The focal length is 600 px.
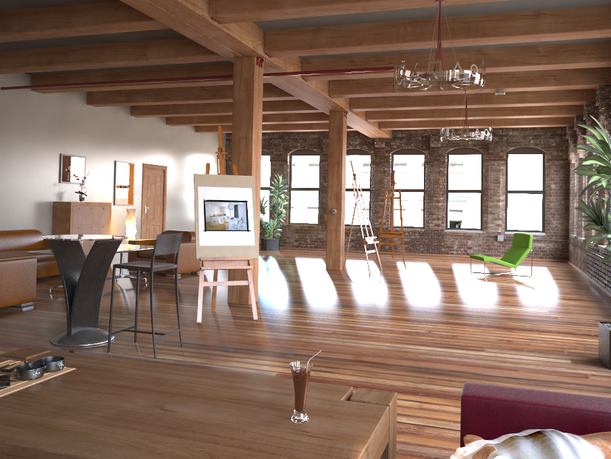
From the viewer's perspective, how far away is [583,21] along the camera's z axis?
6153 millimetres

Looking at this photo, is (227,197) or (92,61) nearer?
(227,197)

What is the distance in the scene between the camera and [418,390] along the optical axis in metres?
4.16

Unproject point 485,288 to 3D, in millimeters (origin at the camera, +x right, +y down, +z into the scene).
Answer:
(2806, 923, 9447)

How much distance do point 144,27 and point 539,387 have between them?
5.13 meters

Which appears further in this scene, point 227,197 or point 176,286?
point 227,197

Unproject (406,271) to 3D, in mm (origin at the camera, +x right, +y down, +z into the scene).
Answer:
(1961, 811, 11755)

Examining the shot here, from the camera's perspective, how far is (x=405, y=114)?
1258 centimetres

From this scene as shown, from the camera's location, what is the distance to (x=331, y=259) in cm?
1167

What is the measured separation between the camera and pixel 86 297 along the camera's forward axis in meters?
5.35

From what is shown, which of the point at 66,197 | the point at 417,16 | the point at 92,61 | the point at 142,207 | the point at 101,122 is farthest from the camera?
the point at 142,207

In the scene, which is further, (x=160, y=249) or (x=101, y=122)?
(x=101, y=122)

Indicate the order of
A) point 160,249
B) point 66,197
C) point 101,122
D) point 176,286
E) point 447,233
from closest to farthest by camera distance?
point 160,249 < point 176,286 < point 66,197 < point 101,122 < point 447,233

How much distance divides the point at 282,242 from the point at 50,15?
11.2 m

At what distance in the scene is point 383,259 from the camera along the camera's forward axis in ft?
47.1

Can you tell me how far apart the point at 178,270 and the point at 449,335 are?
17.8ft

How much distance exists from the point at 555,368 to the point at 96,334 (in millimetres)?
3851

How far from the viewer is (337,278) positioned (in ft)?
33.8

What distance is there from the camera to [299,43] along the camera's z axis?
23.4 ft

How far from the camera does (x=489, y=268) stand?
12.7 metres

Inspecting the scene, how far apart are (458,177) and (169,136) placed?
7508 mm

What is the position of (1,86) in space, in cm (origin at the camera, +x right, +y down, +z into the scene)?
(-496, -233, 959)

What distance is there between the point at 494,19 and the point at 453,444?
191 inches
